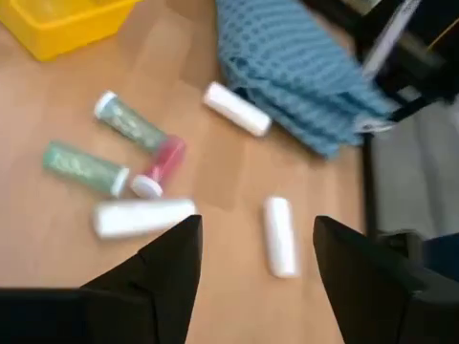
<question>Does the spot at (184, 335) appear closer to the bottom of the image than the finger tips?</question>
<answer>Yes.</answer>
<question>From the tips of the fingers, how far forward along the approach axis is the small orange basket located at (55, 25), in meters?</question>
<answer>~0.175 m.</answer>
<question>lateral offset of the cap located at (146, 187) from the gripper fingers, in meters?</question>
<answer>0.081 m left.</answer>
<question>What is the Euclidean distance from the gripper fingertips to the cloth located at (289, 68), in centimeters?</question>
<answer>~31.0 cm.</answer>
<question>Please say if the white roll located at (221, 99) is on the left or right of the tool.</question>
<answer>Left.</answer>
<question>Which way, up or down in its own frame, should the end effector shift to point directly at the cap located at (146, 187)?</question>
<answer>Down.</answer>
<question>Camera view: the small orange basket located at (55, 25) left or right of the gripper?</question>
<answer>Left.</answer>
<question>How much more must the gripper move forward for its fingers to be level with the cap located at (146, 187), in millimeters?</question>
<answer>~152 mm.</answer>
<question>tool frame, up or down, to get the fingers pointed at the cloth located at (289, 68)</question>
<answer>Up.</answer>
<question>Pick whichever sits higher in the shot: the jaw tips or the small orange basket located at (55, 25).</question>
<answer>The small orange basket located at (55, 25).</answer>
